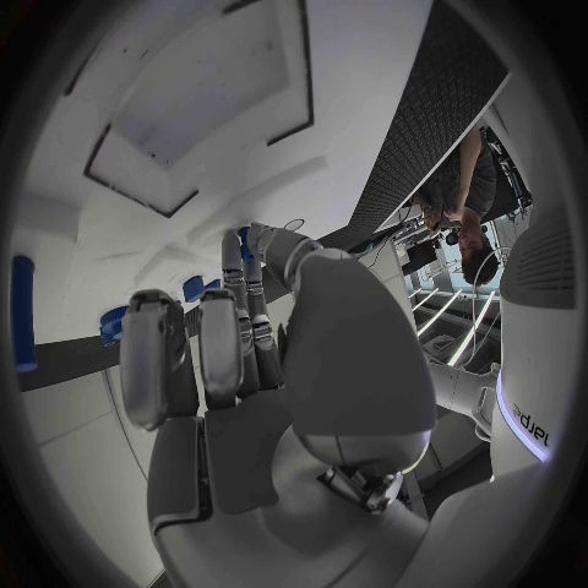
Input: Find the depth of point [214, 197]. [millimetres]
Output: ~82 millimetres
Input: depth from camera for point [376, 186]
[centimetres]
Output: ~17.2 centimetres
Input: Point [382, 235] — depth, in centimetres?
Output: ~58.9 centimetres
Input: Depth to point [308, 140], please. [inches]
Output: ~3.0 inches
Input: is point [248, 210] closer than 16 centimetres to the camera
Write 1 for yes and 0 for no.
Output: 1
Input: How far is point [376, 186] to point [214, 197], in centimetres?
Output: ~18.4 centimetres
